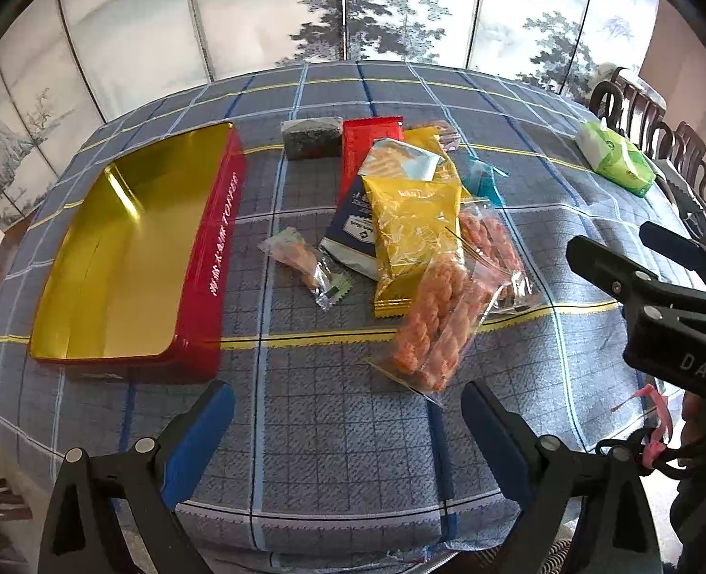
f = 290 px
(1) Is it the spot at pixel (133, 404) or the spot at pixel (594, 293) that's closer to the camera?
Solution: The spot at pixel (133, 404) is nearer the lens.
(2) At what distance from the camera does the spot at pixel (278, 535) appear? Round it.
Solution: I'd estimate 0.11 meters.
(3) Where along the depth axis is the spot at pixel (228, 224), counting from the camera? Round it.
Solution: The depth is 0.21 meters.
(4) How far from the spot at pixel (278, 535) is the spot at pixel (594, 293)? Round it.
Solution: Looks like 0.30 meters.
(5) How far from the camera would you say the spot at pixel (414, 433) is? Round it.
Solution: I'd say 0.14 meters.
